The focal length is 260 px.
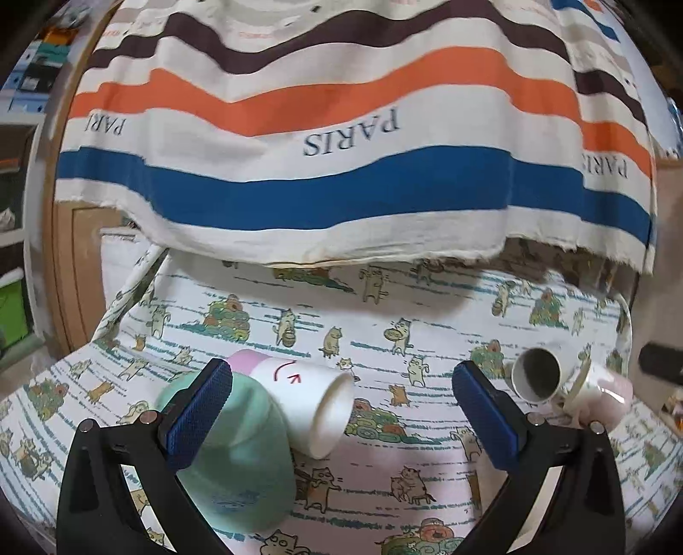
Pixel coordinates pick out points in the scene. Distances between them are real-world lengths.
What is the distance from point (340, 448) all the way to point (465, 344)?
0.797 ft

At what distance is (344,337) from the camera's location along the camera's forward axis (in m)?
0.35

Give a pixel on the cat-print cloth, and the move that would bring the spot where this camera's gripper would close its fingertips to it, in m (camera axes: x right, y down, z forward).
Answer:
[384,461], offset (0.040, 0.120, 0.061)

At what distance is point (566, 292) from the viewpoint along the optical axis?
0.32 metres

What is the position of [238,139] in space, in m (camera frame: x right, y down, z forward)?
(-0.131, -0.188, 0.284)

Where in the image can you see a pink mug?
(601, 389)

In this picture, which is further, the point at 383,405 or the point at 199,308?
the point at 199,308

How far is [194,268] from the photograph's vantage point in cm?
34.9

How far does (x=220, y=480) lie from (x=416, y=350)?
0.31 meters

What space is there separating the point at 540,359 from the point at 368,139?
0.40 metres

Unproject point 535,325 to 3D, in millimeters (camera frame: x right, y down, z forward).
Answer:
(314, 64, 334)

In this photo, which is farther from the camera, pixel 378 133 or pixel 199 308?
pixel 199 308

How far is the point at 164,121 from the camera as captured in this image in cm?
22.5

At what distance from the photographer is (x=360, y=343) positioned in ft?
1.15

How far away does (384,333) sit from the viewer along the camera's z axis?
13.73 inches

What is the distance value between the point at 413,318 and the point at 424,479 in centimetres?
21.6

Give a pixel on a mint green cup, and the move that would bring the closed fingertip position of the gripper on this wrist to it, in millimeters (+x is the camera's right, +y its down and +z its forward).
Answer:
[239, 456], offset (-49, 50, -28)

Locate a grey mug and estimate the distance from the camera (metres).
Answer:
(536,376), 0.306 metres

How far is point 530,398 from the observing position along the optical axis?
0.27 m

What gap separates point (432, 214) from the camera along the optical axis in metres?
0.22
